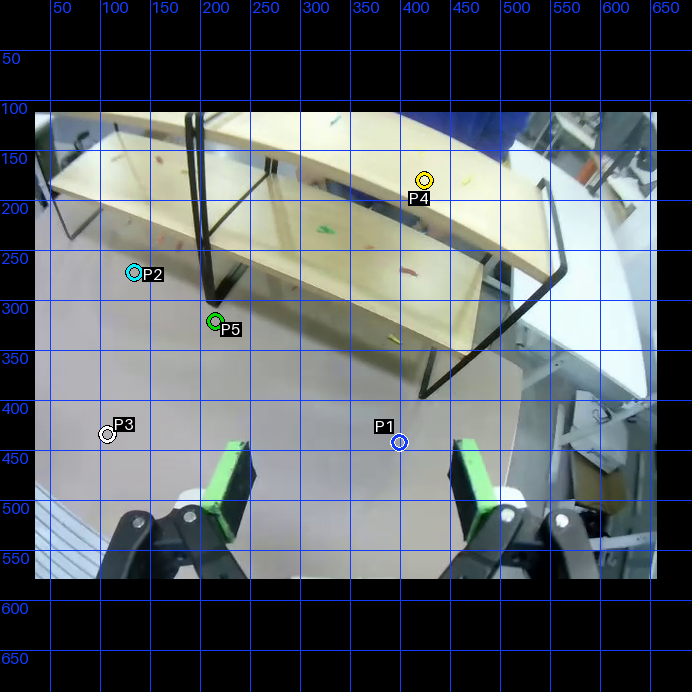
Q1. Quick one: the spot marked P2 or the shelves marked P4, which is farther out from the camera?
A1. The spot marked P2.

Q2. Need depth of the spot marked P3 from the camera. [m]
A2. I'd say 0.451 m.

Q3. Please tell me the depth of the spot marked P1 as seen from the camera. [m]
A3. Around 0.555 m.

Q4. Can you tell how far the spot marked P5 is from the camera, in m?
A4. It's 0.575 m away.

